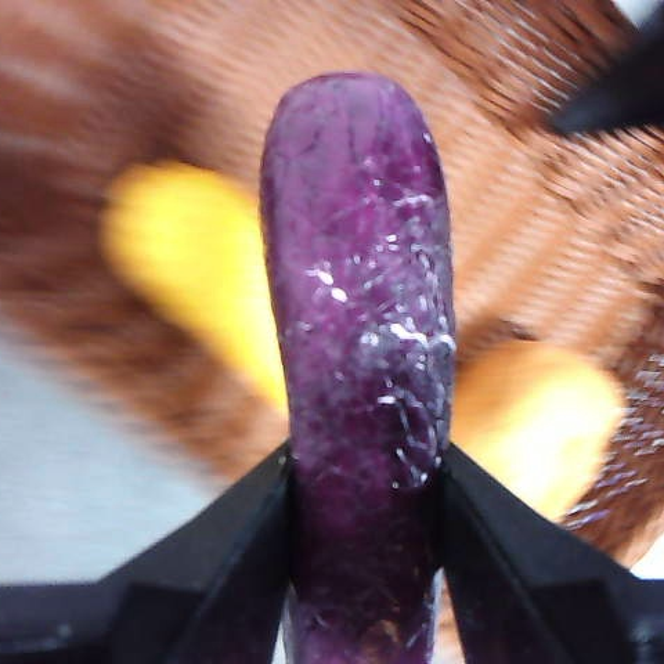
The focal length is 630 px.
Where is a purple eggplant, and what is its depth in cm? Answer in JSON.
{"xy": [353, 204], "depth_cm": 8.8}
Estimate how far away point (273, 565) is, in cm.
9.8
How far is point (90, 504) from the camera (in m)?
0.293
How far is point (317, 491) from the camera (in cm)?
10.0
